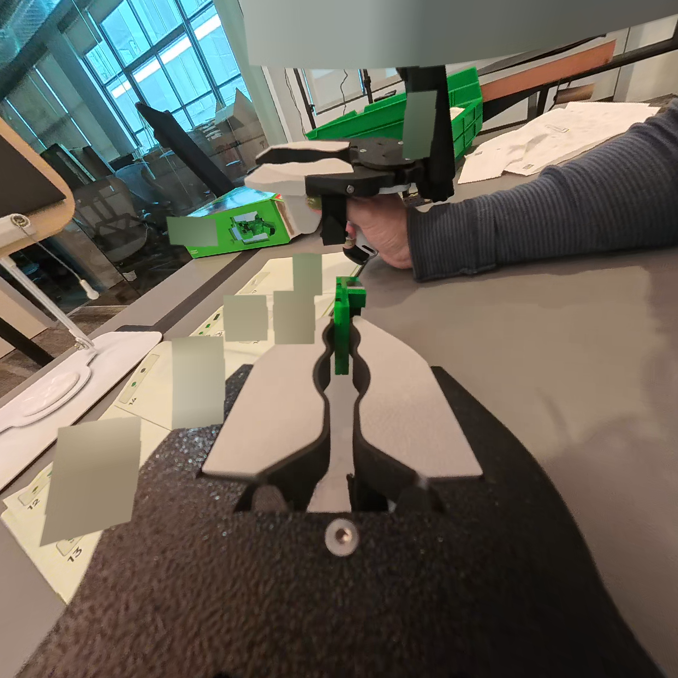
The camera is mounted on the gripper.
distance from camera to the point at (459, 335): 9 in
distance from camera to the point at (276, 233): 19 in
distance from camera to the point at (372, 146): 10 in
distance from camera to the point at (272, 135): 152 in
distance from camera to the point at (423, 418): 3 in
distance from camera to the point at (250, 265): 19 in
